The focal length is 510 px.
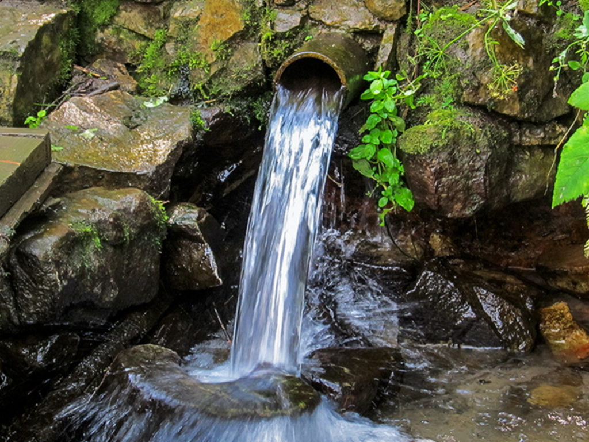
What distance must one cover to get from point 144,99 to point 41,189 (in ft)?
5.53

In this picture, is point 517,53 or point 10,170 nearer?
point 10,170

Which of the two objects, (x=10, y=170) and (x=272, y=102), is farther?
(x=272, y=102)

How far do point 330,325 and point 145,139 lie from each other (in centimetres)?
220

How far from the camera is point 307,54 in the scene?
384 cm

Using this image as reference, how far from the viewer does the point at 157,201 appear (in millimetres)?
3963

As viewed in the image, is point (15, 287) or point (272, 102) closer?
point (15, 287)

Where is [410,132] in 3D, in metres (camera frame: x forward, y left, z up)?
(3.99, -0.91, 0.70)

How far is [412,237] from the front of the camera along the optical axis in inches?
194

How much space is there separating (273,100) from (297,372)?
2.26m

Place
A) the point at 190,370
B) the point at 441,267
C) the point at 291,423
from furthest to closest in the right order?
the point at 441,267 > the point at 190,370 > the point at 291,423

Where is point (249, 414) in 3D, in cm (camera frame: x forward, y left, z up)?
(285, 25, -109)

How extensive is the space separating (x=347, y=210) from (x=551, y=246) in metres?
1.96

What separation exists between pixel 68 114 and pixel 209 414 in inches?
109

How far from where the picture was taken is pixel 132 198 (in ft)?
12.0

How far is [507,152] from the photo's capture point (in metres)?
3.97

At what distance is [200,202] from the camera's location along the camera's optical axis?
485 centimetres

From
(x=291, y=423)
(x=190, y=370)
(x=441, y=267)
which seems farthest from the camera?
(x=441, y=267)

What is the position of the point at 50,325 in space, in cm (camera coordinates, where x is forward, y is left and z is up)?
(323, 155, -66)

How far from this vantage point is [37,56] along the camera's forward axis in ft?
14.7

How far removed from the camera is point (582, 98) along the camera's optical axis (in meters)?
2.00

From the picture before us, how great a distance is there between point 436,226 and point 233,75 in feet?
7.82

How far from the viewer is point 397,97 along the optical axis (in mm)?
4012
